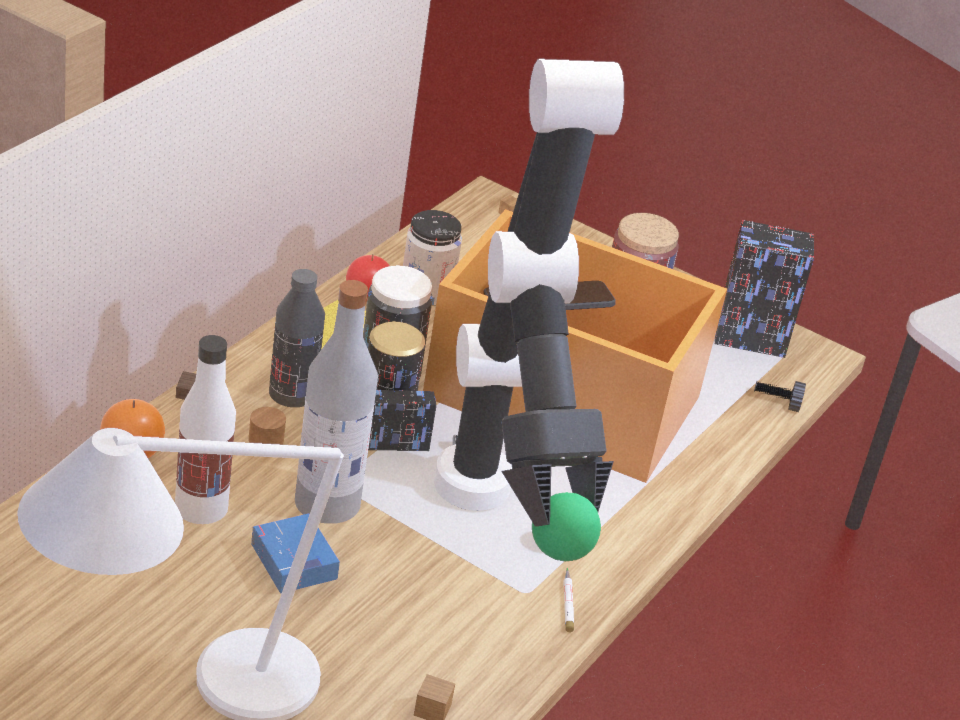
- What's the z-distance of the bolt located at [785, 393] from the camera? Measure in feet. Number only.
= 8.3
- Guess how far the cylinder located at [267, 426] is from the lens. Measure in feet. Number only.
= 7.6
- What depth would a depth sensor at the camera report for the box located at [282, 549]? Measure in feet. Number only.
= 7.1
- Is the spot at [916, 127] more distant from the camera than 21 feet? Yes or no?
= No
- How far off is the spot at [220, 493] from whoever took this picture? Measure in feet. Number only.
= 7.2
- i need the depth for the spot at [451, 682]
Measure in feet. Number only.
= 6.6
- What is the distance between the box located at [282, 549] and the bolt located at [785, 393], measured point to point? Measure in feet. Number only.
= 2.4
